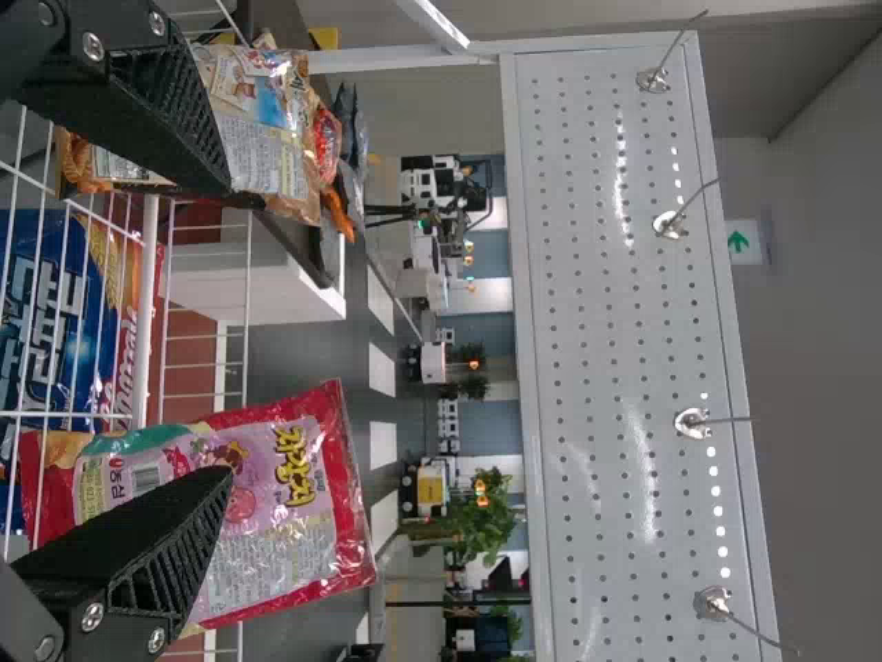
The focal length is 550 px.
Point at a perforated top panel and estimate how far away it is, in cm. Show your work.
Pixel: (620, 333)
Opposite edges: (517, 360), (740, 345)
Span in the image = sqrt((740 - 517)^2 + (360 - 345)^2) = 224 px
Real span ≈ 19.5 cm
Distance = focal length * real span / span in the image = 550 * 19.5 / 224 = 47.9 cm
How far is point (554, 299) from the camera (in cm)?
48.7
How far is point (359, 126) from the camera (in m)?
1.778
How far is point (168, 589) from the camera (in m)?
0.117
